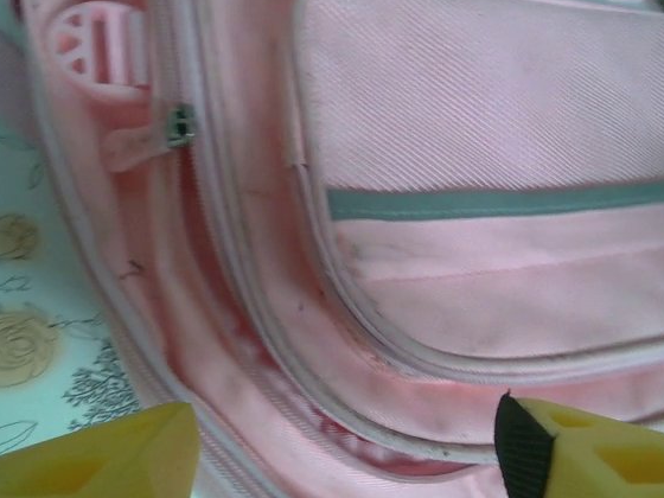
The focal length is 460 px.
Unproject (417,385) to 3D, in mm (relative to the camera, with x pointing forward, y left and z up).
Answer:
(166, -31, -49)

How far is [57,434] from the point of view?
167 mm

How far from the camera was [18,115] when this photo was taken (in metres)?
0.18

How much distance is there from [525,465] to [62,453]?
7.7 cm

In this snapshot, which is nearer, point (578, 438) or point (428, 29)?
point (578, 438)

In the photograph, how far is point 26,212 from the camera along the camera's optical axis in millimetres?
175

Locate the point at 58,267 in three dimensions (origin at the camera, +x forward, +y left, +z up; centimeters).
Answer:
(17.8, 10.5, -0.7)

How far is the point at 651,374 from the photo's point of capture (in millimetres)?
197

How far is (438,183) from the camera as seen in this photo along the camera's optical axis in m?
0.17

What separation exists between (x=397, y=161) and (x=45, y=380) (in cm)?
15.0

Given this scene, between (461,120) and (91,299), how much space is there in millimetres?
161

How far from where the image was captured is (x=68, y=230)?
18.1cm

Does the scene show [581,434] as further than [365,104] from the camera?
No

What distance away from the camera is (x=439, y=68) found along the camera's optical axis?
179 millimetres

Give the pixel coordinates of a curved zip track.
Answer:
[255,323]

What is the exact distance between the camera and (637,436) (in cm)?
7.1

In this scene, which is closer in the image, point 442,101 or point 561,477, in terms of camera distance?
point 561,477

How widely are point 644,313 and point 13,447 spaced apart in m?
0.25
